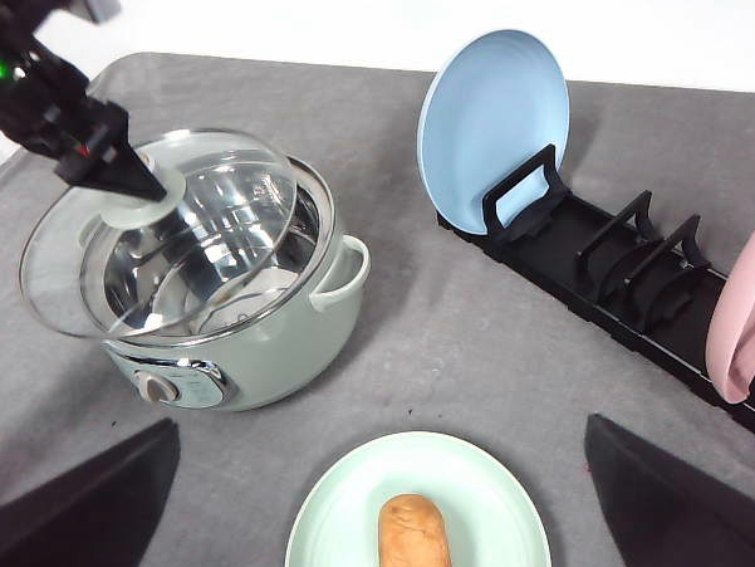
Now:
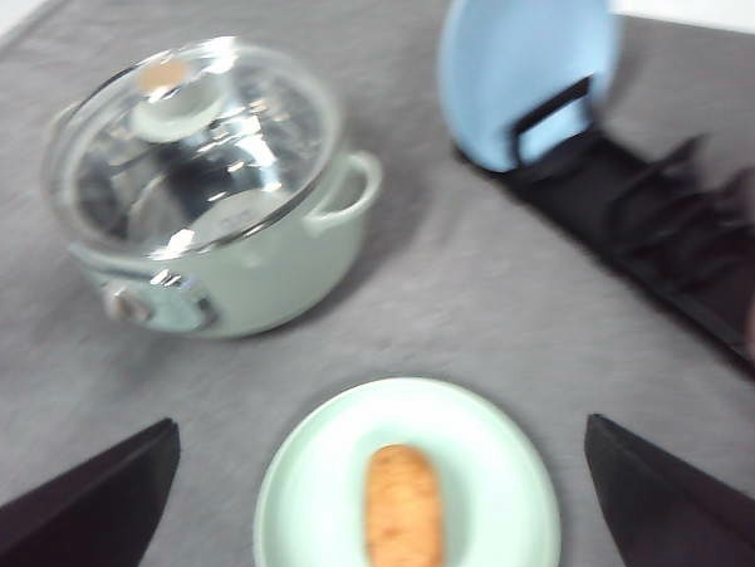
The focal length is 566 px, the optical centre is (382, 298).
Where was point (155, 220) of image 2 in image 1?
[175, 307]
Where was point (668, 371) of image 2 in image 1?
[644, 405]
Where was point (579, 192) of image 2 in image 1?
[551, 248]
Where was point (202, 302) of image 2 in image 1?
[223, 379]
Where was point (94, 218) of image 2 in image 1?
[123, 311]
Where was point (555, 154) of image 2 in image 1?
[527, 214]
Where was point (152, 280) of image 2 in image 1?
[179, 363]
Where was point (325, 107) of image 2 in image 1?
[318, 198]
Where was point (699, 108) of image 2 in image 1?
[652, 162]
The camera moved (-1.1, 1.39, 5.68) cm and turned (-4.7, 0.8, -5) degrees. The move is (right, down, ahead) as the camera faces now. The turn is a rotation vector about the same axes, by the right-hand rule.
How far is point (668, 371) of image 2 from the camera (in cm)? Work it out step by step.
Match in image 1: (644, 405)
Lens distortion: small
Corrected for the turn = (644, 405) rotated by (4.7, -0.8, 5) degrees = (623, 379)
Shift in x = 623 - 668 = -45 px
Pixels from centre = 623 - 382 = 241 px
Depth = (focal length × move right - pixels from centre × move ahead) / shift = (566 × (-1.1) - 241 × 5.68) / (-45) = (-622.6 - 1368.88) / (-45) = -1991.48 / (-45) = 44.3 cm
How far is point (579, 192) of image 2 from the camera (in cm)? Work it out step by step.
Match in image 1: (551, 248)
Lens distortion: small
Corrected for the turn = (551, 248) rotated by (4.7, -0.8, 5) degrees = (550, 216)
Shift in x = 550 - 579 = -29 px
Pixels from centre = 550 - 382 = 168 px
Depth = (focal length × move right - pixels from centre × move ahead) / shift = (566 × (-1.1) - 168 × 5.68) / (-29) = (-622.6 - 954.24) / (-29) = -1576.84 / (-29) = 54.4 cm
